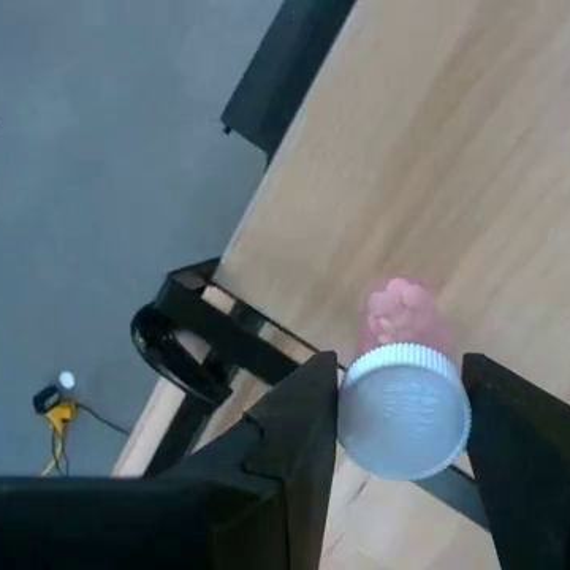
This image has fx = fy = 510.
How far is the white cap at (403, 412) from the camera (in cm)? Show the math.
Physical size ≈ 2.6 cm
Edges: (403, 344), (403, 478)
Apparent size = 478 − 344 = 134 px
Depth = focal length × physical size ÷ apparent size = 510 × 2.6 ÷ 134 = 9.9 cm
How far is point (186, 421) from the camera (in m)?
0.365
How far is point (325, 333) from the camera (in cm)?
17.4
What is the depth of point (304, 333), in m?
0.175
